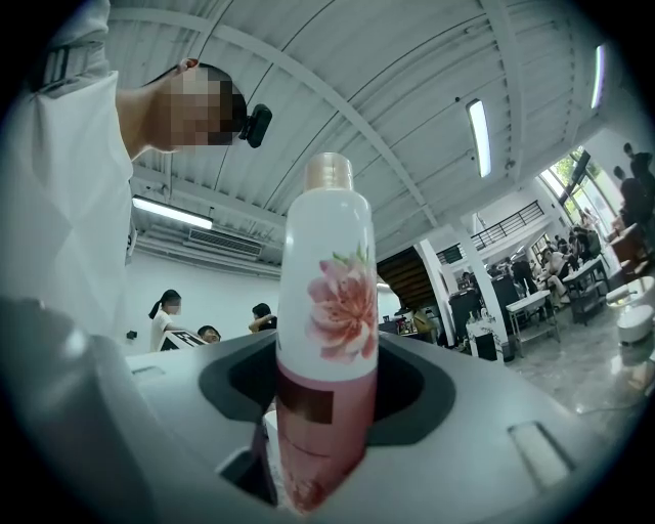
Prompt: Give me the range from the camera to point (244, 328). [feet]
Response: 8.8

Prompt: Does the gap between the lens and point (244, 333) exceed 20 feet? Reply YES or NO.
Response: NO

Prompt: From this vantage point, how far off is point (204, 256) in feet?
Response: 7.4

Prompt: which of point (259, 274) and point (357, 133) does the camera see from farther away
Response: point (259, 274)

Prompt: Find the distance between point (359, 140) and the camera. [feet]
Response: 4.6

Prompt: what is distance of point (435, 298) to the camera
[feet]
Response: 11.1

